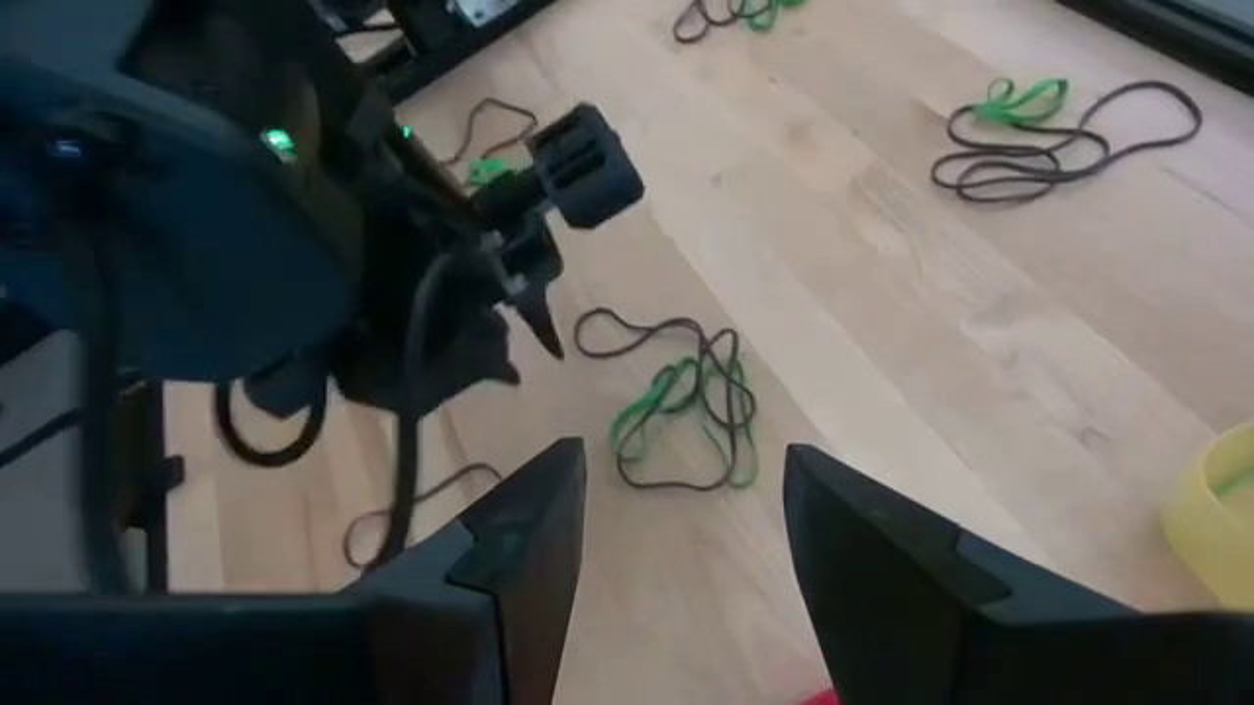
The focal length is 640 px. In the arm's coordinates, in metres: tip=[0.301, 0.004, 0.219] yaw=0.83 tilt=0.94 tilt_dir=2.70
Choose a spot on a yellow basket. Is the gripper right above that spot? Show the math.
Yellow basket: at (1207, 517)
Spot straight below the gripper: (837, 621)
Gap right in the picture: about 0.138 m
Gap up in the picture: about 0.024 m
Picture right, in the arm's axes = (cos(yaw), sin(yaw)) = (cos(0.83), sin(0.83)) = (0.675, 0.738)
Picture up, in the arm's axes = (-sin(yaw), cos(yaw)) = (-0.738, 0.675)
Move = gap right * picture right + gap up * picture up = 0.138 * (0.675, 0.738) + 0.024 * (-0.738, 0.675) = (0.075, 0.118) m
New position = tip + move = (0.301, 0.004) + (0.075, 0.118) = (0.376, 0.122) m
Distance to move = sqrt(0.075^2 + 0.118^2) = 0.140 m
Lined up (within 0.02 m)? 0.140 >= 0.02, so no
